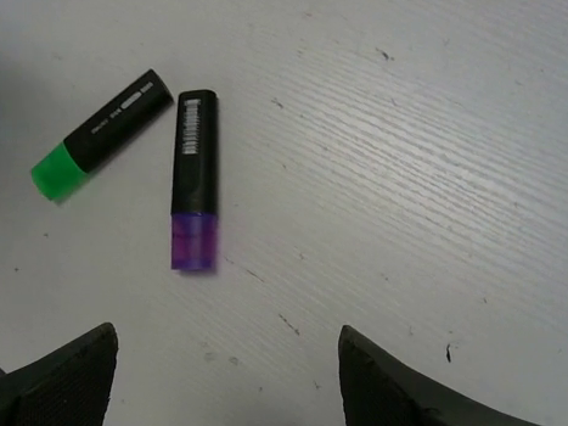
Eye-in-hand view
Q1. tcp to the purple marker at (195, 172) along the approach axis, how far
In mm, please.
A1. 139

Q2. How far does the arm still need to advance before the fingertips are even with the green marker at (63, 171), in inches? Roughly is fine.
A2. 6

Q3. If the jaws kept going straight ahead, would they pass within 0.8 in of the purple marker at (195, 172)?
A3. no

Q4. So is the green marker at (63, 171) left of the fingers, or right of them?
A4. left

